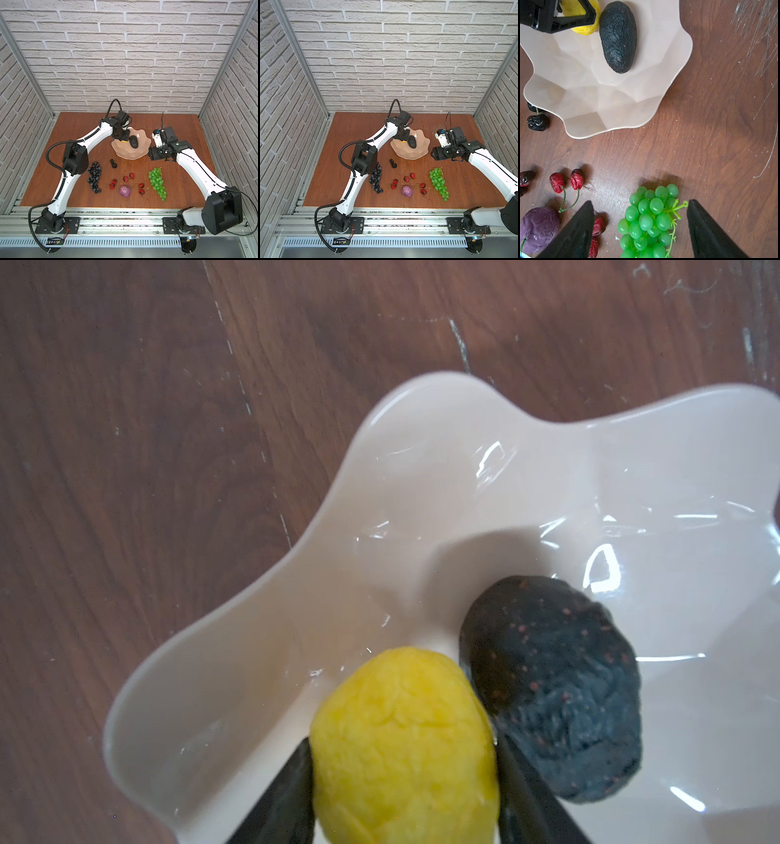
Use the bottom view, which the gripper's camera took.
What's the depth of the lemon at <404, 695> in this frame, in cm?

Approx. 7.7 cm

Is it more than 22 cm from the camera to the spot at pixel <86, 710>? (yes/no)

No

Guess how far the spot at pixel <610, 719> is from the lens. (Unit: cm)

Approx. 9.4 cm

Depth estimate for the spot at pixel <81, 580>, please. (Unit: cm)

Approx. 14.4 cm

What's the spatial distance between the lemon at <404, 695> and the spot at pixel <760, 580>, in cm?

Approx. 15.6 cm

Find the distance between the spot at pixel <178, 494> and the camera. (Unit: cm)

Approx. 14.6 cm

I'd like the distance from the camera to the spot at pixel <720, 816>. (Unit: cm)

Approx. 12.6 cm

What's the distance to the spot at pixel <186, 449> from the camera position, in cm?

Approx. 14.6 cm

